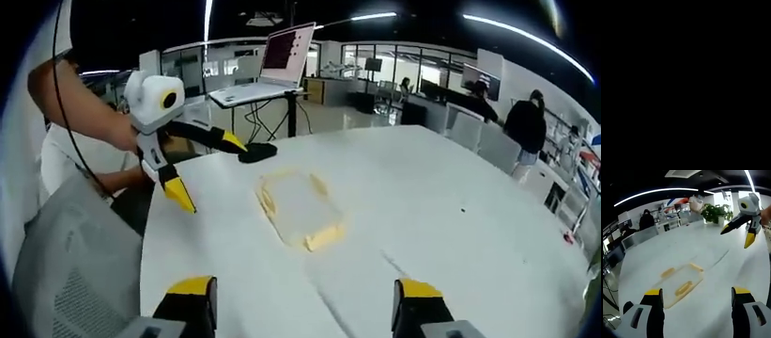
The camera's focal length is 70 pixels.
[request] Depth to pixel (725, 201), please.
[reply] Roughly 1.558 m.
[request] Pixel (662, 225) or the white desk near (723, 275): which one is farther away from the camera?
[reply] Pixel (662, 225).
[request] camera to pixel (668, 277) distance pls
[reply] Roughly 0.265 m.
